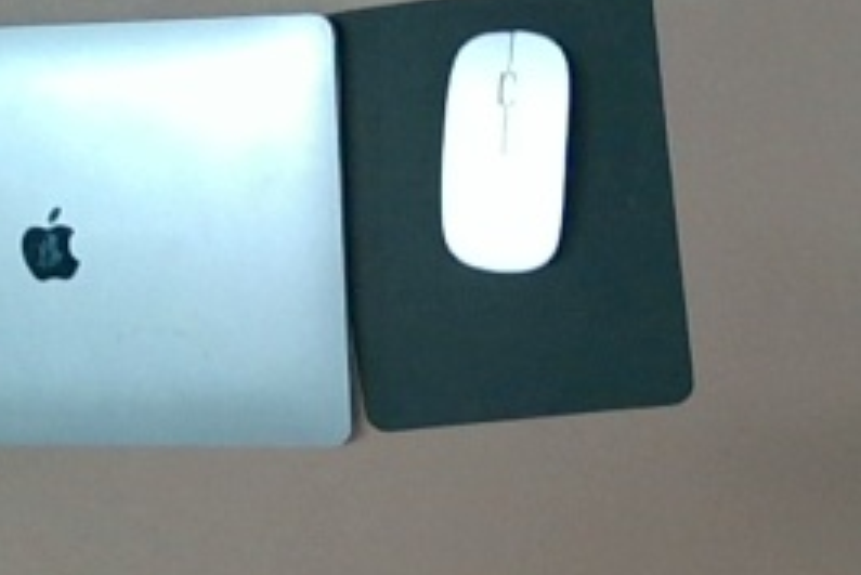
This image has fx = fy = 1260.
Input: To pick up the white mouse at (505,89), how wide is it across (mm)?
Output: I'd put it at 58 mm.
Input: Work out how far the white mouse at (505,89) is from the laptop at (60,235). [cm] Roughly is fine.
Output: Around 23 cm, point to point.
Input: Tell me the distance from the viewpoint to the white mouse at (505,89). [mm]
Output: That's 590 mm.
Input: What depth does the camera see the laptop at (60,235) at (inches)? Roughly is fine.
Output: Maybe 25 in.
